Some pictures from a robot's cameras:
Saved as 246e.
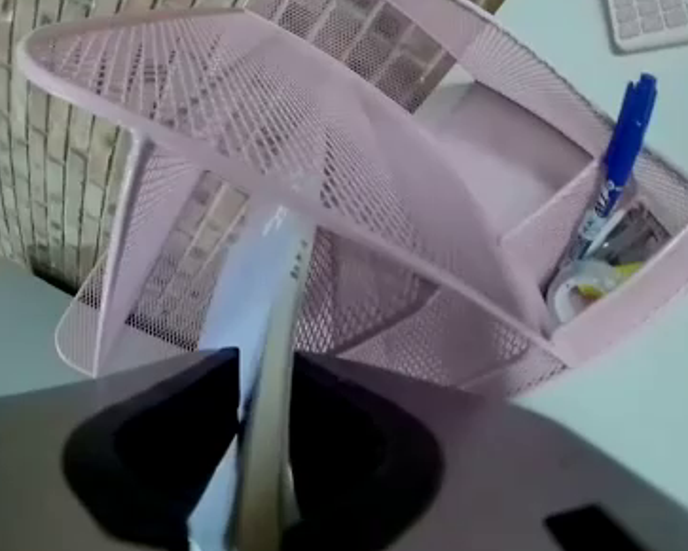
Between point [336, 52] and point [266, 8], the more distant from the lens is point [336, 52].
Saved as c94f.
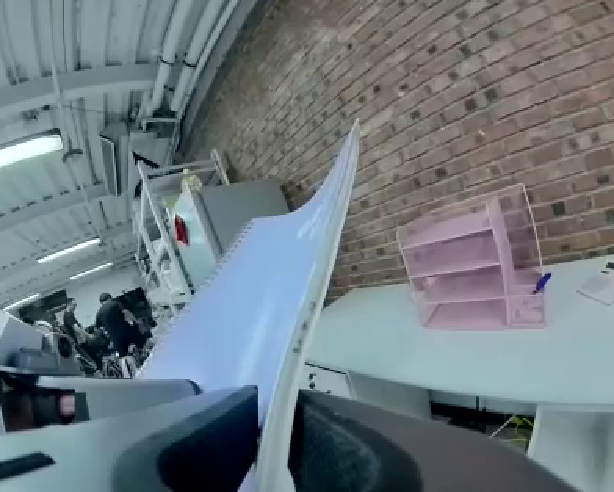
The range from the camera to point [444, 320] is 60.5 cm.
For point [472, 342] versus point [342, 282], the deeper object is point [342, 282].
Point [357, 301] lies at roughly 108.0 cm from the camera.
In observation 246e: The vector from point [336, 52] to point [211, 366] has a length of 43.2 cm.
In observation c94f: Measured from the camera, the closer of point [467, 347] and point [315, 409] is point [315, 409].
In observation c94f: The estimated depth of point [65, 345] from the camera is 11.6 cm.
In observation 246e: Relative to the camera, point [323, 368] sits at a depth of 9.5 cm.
